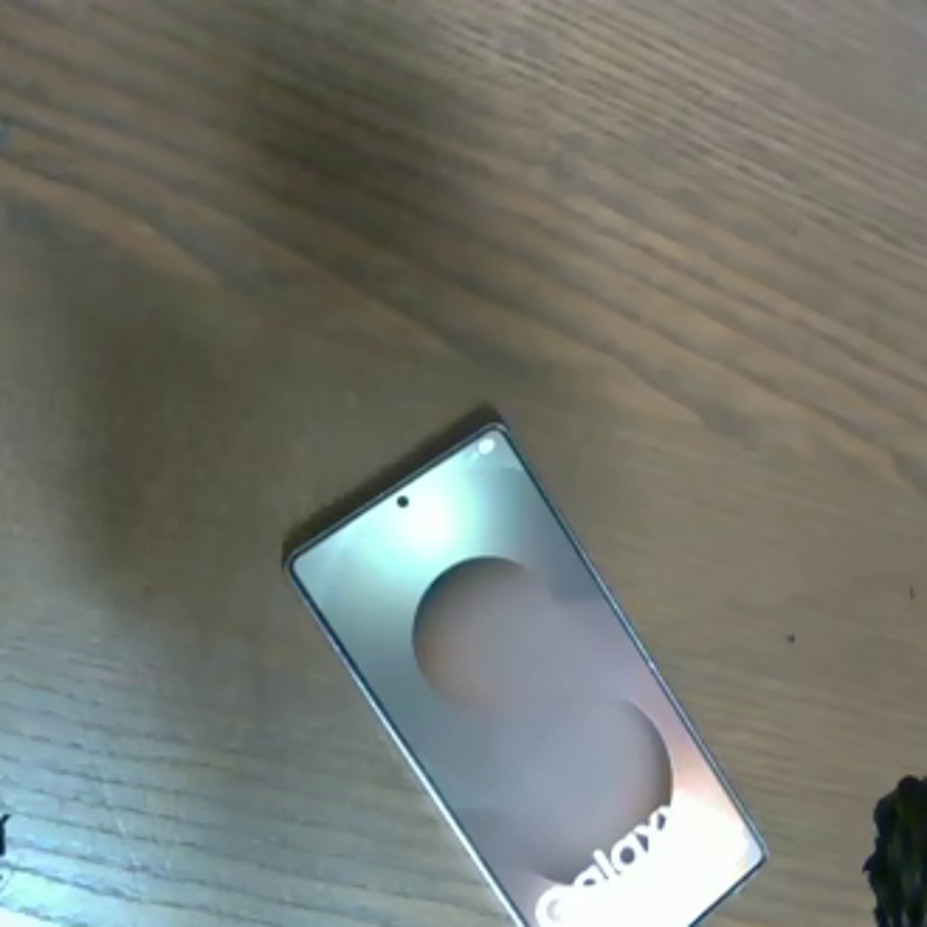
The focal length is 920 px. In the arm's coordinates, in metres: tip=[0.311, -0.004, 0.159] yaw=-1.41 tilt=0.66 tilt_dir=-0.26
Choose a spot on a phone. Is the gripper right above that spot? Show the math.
Phone: at (455, 593)
Where the gripper would land: (252, 708)
Error right in the image ≈ 0.055 m
Error up in the image ≈ 0.033 m
Image right, in the arm's axes = (cos(yaw), sin(yaw)) = (cos(-1.41), sin(-1.41)) = (0.160, -0.987)
Image up, in the arm's axes = (-sin(yaw), cos(yaw)) = (0.987, 0.160)
Move = error right × image right + error up × image up = 0.055 × (0.160, -0.987) + 0.033 × (0.987, 0.160) = (0.041, -0.049) m
Target = tip + move = (0.311, -0.004) + (0.041, -0.049) = (0.352, -0.053) m
Length of the move = √(0.041² + (-0.049)²) = 0.064 m
Lined up (within 0.02 m)? 0.064 ≥ 0.02, so no
